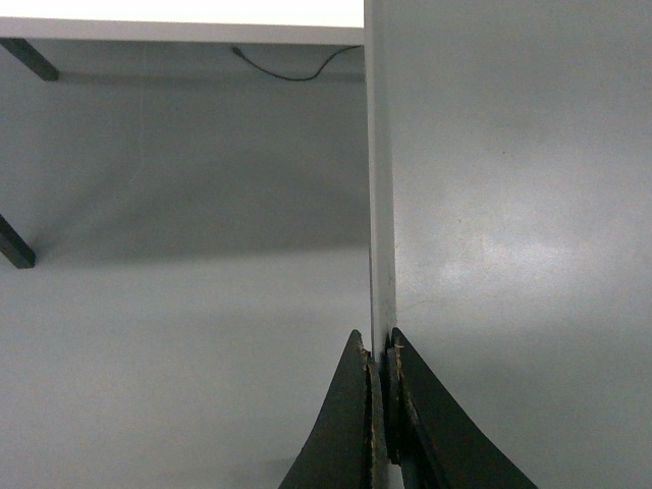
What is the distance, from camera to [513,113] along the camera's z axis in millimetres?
129

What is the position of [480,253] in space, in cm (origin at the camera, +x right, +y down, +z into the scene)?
(4.0, 0.0, 11.5)

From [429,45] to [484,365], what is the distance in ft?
0.330

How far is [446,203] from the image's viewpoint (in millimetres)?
119

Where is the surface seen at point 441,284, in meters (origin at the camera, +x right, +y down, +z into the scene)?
(0.028, 0.009, 0.112)

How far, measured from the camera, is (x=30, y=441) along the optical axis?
838 millimetres

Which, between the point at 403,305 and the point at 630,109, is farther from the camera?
the point at 630,109

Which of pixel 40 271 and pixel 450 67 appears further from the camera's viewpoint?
pixel 40 271

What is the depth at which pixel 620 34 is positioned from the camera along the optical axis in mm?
142

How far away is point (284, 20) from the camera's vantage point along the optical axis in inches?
13.56

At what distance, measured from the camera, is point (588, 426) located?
0.107m

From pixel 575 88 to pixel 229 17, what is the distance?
30.8 centimetres

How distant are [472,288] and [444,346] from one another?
18 mm

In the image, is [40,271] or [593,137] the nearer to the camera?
[593,137]

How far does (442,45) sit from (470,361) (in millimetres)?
100

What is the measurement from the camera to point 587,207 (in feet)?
0.402

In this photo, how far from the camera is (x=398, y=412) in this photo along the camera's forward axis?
82mm
